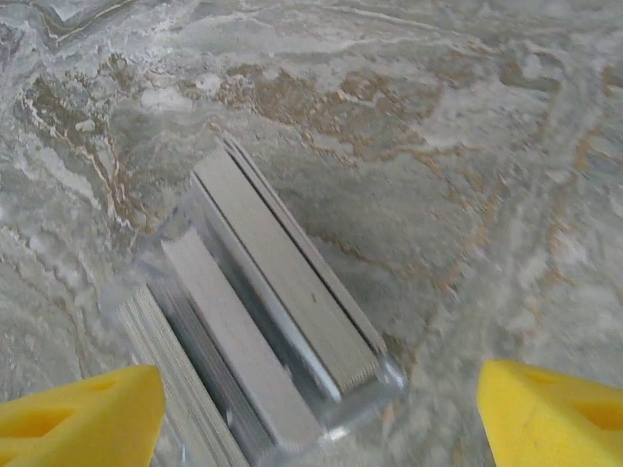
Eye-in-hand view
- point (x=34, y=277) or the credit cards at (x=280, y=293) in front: the credit cards at (x=280, y=293)
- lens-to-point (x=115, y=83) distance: 9.8 inches
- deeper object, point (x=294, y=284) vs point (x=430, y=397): point (x=430, y=397)
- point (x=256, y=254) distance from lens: 4.8 inches
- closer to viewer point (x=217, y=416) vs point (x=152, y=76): point (x=217, y=416)
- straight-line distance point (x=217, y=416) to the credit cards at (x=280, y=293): 2.1 inches
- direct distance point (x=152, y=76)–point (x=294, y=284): 7.5 inches
